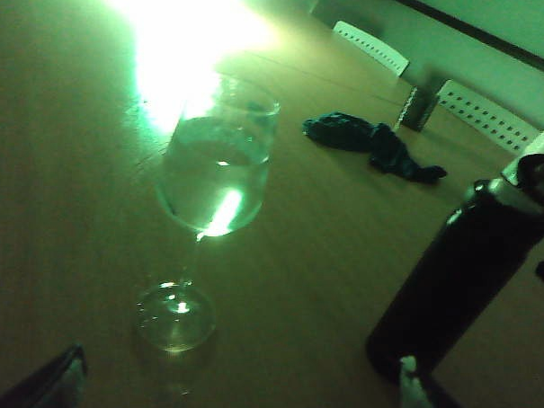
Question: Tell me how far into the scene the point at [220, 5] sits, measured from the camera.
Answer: 1.53m.

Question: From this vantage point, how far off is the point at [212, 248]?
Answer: 0.47m.

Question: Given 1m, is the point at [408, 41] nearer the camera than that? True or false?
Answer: False.

